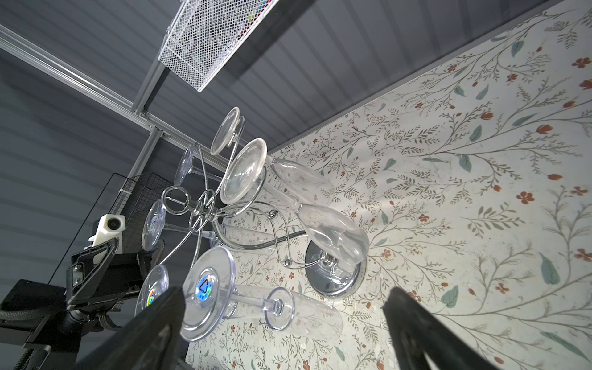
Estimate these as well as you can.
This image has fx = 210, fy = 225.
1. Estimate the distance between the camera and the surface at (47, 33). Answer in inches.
23.4 inches
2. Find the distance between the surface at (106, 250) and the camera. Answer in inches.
11.6 inches
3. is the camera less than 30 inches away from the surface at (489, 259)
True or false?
True
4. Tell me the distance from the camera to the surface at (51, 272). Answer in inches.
22.7 inches
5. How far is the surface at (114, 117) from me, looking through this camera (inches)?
30.3 inches
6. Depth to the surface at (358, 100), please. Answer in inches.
25.1 inches
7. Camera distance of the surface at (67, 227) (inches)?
24.4 inches
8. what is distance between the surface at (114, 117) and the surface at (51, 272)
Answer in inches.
19.7 inches
